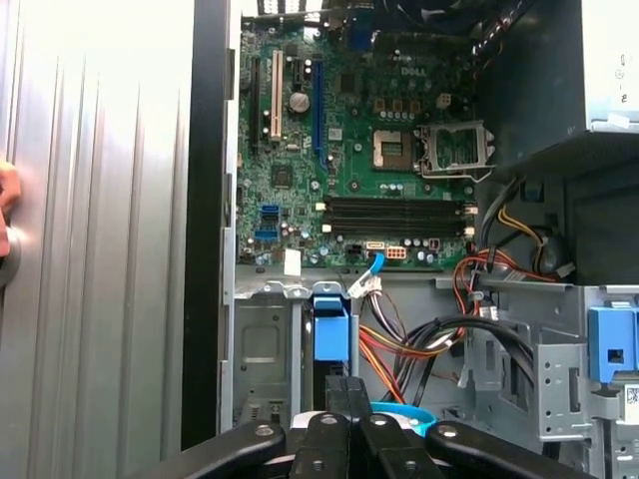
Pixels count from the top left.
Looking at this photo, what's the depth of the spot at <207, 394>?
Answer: 215 millimetres
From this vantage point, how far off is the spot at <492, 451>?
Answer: 102 millimetres
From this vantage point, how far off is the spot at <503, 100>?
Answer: 365 millimetres
